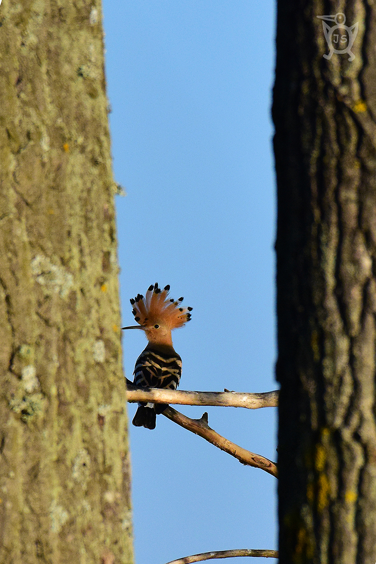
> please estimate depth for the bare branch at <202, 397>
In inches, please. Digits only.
55.6
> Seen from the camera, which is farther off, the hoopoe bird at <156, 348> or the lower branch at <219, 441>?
hoopoe bird
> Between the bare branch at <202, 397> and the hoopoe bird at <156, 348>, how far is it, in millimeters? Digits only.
498
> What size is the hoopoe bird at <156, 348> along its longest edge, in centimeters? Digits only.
31.4
